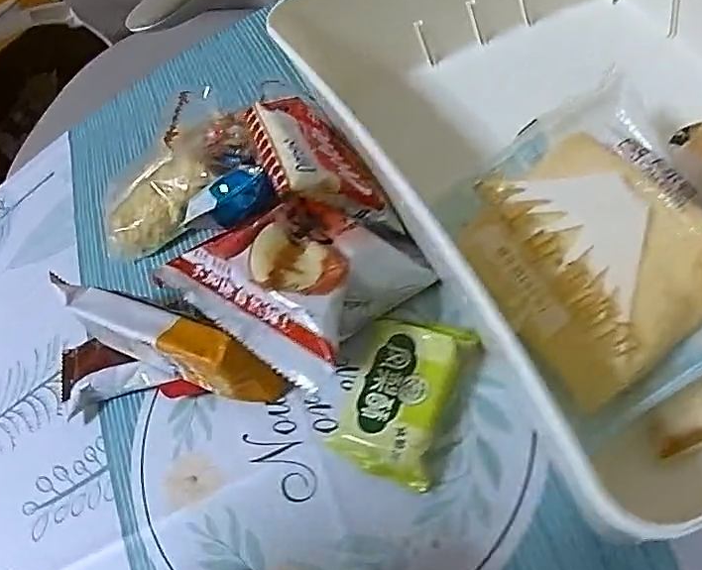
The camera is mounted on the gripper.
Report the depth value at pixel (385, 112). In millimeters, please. 359 millimeters
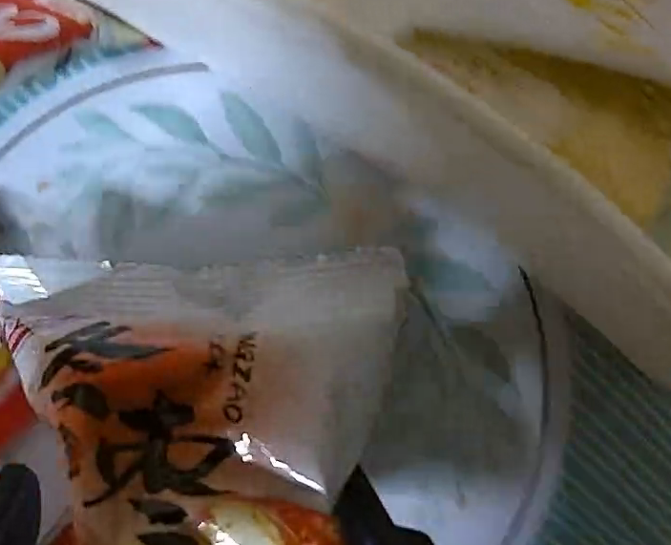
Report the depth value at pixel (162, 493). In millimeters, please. 82 millimeters
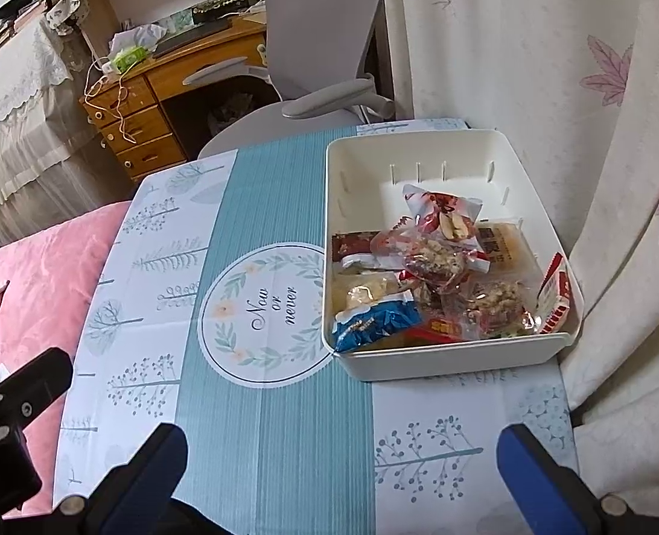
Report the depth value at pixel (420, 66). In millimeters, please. 583 millimeters
